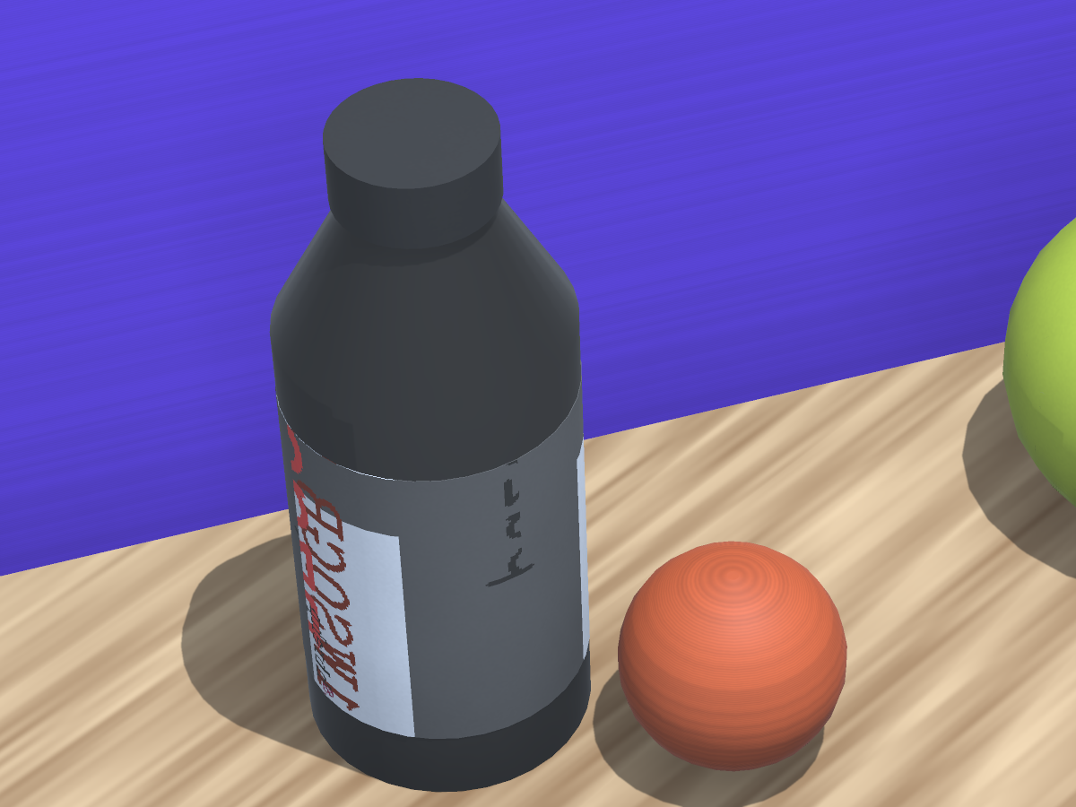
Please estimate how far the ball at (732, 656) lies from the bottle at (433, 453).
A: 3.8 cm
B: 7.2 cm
B: 7.2 cm
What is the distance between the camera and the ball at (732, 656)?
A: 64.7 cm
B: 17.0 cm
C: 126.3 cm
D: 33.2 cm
A: 64.7 cm
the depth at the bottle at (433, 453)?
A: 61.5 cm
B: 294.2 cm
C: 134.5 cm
A: 61.5 cm
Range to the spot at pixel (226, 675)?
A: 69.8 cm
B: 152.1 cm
A: 69.8 cm
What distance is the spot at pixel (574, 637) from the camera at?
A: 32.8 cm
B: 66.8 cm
B: 66.8 cm
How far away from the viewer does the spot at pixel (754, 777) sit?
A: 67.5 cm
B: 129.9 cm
A: 67.5 cm
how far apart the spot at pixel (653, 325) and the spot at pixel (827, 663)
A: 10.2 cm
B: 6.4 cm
A: 10.2 cm
